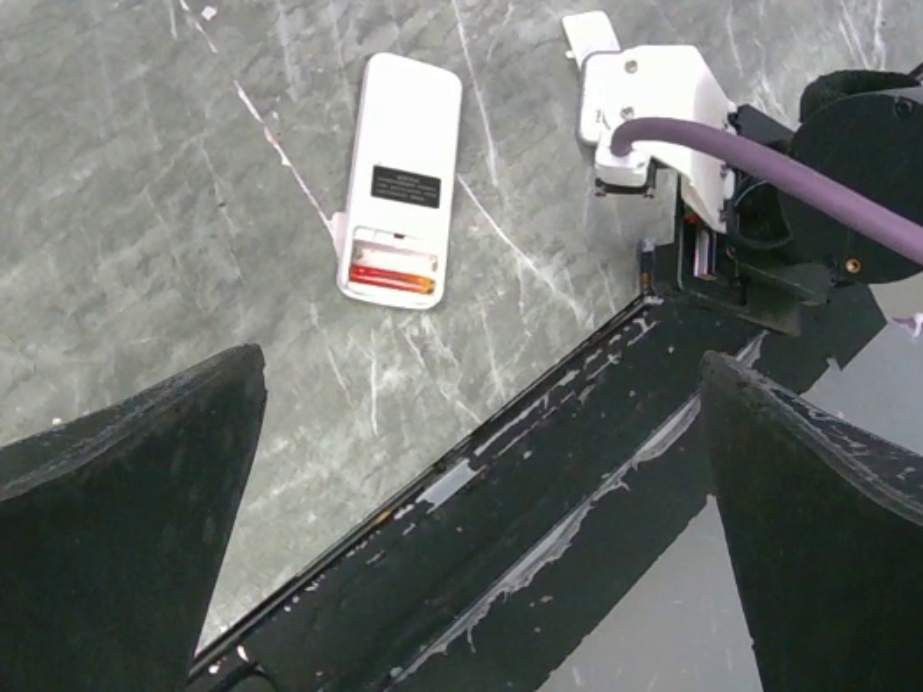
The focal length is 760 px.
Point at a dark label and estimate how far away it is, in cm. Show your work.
Location: (410, 188)
Endpoints: (371, 179), (440, 193)
Size in the image = √((440 − 371)² + (193 − 179)²) = 70 px
Real size ≈ 3.6 cm
Depth = focal length × real size / size in the image = 760 × 3.6 / 70 = 39.1 cm
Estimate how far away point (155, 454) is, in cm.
10.4
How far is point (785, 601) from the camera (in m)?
0.103
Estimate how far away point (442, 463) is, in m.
0.392
